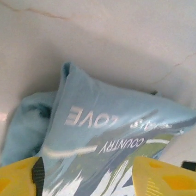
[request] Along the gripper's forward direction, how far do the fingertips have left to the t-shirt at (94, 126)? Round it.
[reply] About 5 centimetres.
